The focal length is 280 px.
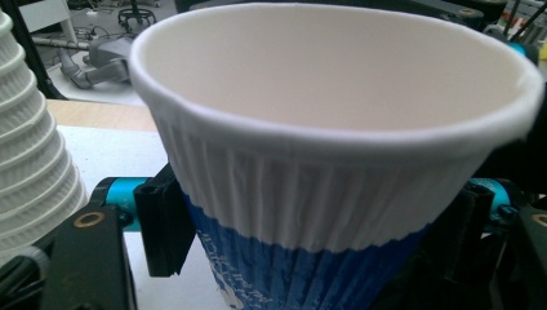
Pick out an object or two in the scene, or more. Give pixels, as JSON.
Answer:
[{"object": "cup", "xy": [336, 160]}]

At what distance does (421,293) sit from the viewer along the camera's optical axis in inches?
12.48

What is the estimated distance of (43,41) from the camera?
6.830ft

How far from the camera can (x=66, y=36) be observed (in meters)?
2.19

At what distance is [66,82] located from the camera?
5.731 ft

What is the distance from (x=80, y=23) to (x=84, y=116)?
8.910 feet

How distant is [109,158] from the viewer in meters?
0.44

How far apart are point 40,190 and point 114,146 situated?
0.32 metres

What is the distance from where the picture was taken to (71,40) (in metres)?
2.21

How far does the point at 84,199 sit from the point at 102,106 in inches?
16.75

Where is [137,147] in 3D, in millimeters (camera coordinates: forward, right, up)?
(460, -223, 10)

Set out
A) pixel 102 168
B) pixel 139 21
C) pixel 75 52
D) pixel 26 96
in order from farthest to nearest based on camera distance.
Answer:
1. pixel 139 21
2. pixel 75 52
3. pixel 102 168
4. pixel 26 96

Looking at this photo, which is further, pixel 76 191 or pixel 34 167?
pixel 76 191

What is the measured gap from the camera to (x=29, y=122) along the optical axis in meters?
0.15

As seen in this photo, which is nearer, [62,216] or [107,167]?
[62,216]

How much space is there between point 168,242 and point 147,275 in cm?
26.8

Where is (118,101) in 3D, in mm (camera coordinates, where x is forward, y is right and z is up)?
(1634, -909, 308)

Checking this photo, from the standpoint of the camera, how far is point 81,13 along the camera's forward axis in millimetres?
2817
